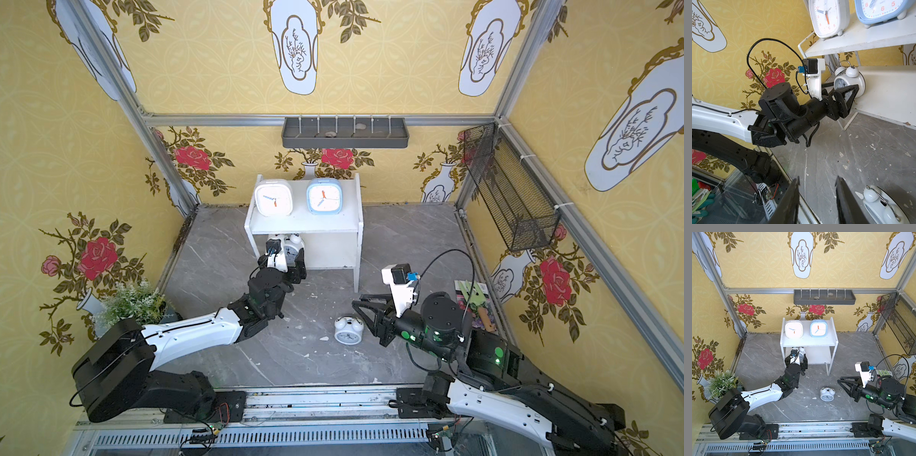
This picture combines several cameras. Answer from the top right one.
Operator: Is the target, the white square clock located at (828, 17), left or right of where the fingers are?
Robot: right
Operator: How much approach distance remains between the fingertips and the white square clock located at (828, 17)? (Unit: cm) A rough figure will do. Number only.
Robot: 28
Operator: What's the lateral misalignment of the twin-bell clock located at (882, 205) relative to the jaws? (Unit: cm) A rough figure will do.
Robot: right 14
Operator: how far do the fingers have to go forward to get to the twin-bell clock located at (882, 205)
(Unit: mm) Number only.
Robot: 91
